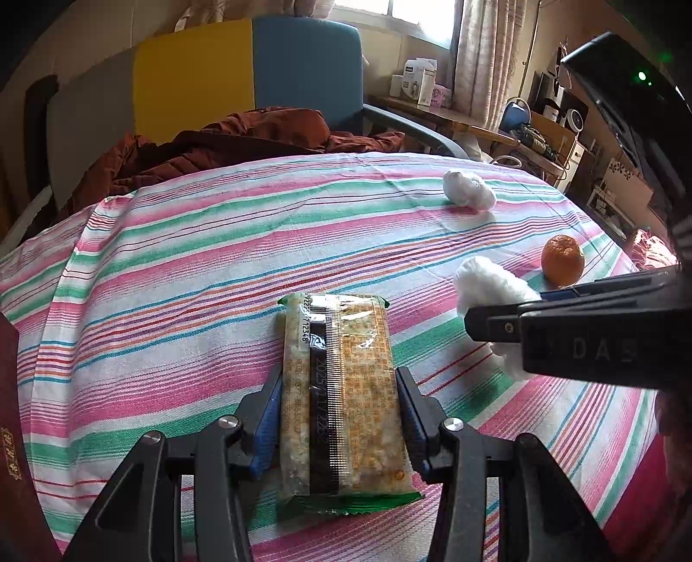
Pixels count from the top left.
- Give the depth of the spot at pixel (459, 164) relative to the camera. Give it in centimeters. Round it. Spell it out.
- Thirty-eight centimetres
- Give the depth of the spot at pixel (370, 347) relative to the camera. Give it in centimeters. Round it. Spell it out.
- Twelve centimetres
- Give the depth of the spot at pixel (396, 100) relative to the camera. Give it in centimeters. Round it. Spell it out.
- Eighty-six centimetres
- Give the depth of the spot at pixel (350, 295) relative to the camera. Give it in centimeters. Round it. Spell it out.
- Fourteen centimetres
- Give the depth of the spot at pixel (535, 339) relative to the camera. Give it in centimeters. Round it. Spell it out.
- Six centimetres
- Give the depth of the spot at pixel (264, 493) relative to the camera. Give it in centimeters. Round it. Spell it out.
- Eight centimetres
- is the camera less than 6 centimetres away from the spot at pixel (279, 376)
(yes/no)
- No
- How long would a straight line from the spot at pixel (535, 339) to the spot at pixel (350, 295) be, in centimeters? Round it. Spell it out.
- Nine centimetres
